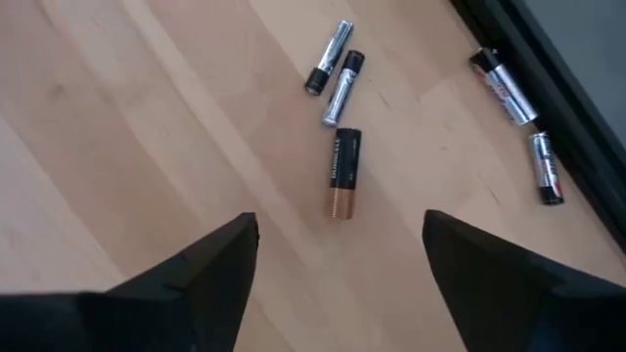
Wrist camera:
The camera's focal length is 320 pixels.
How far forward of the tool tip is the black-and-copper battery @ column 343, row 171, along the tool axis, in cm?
6.2 cm

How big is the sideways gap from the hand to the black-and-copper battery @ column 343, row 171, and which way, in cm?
right by 0.6 cm

